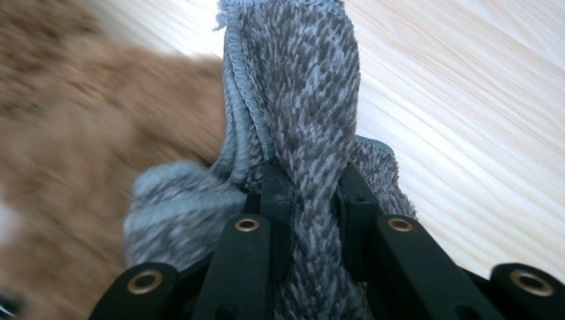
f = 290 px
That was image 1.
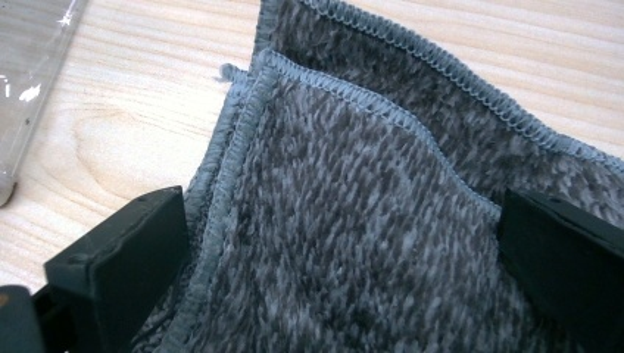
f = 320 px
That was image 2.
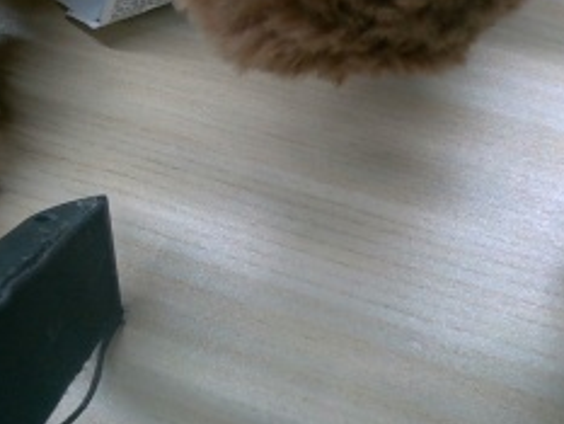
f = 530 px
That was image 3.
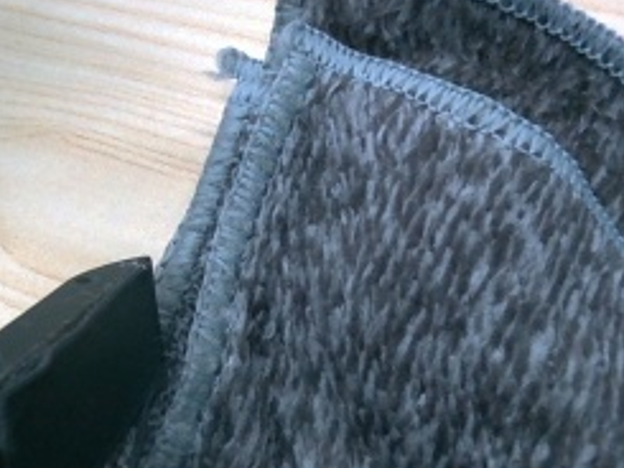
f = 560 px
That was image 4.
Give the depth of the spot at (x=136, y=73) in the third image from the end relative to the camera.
The camera is separated from the spot at (x=136, y=73) in the third image from the end by 0.136 m.
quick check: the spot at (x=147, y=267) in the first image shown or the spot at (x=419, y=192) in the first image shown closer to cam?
Looking at the spot at (x=147, y=267) in the first image shown and the spot at (x=419, y=192) in the first image shown, the camera sits closer to the spot at (x=147, y=267) in the first image shown.
